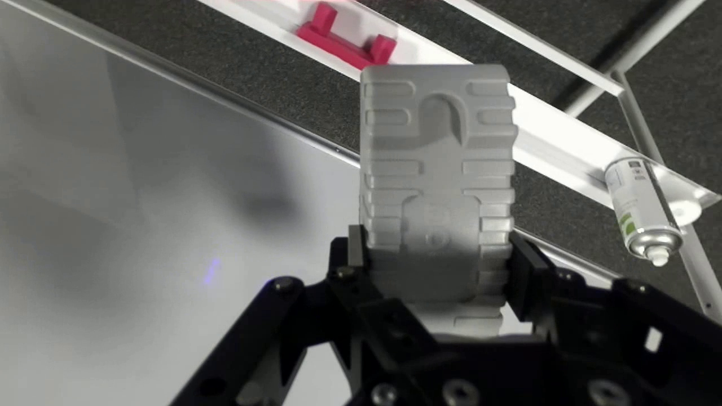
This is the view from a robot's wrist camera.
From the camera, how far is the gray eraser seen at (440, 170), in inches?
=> ~5.7 in
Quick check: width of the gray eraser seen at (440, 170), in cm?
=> ~5.4 cm
